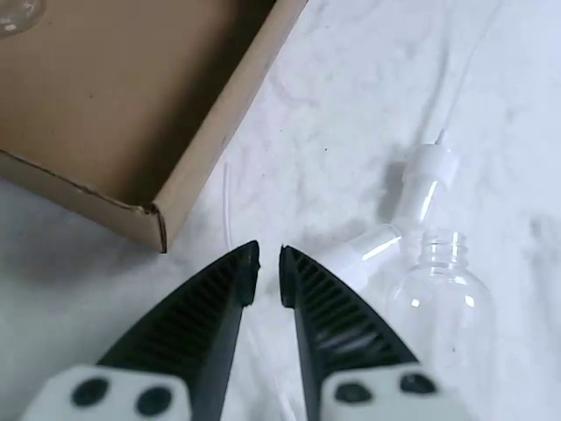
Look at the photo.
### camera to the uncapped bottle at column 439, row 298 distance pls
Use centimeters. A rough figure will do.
Roughly 20 cm.

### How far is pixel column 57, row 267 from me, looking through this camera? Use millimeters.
It's 164 mm away.

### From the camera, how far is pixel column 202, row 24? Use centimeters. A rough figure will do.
Around 22 cm.

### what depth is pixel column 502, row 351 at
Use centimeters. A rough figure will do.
Its depth is about 20 cm.

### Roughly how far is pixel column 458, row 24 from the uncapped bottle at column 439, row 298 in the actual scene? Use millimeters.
Best guess: 191 mm.

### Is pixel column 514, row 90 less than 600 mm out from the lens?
yep

